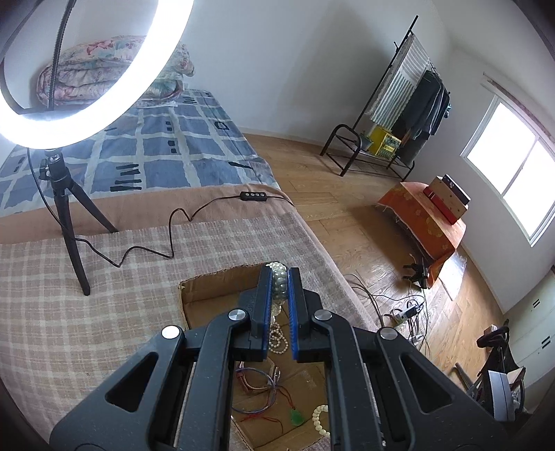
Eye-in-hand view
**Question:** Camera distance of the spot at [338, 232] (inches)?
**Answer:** 45.5

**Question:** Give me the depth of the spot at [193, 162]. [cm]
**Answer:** 56.6

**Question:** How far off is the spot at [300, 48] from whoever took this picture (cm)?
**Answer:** 122.7

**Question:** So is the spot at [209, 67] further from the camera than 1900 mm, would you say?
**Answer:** no

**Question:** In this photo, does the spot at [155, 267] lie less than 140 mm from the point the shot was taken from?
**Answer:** no

